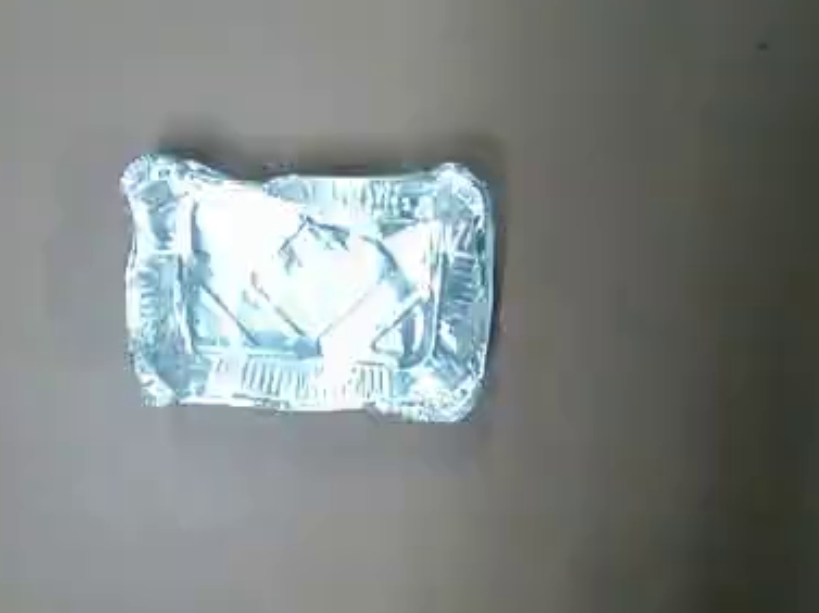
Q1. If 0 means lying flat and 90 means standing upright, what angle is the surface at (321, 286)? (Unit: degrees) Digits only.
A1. 12

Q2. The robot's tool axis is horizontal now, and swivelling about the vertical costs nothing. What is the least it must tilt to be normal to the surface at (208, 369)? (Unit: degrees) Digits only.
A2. 54

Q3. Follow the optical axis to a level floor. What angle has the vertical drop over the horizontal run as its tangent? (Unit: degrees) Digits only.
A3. 82

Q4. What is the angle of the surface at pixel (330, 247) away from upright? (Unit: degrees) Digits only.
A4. 80

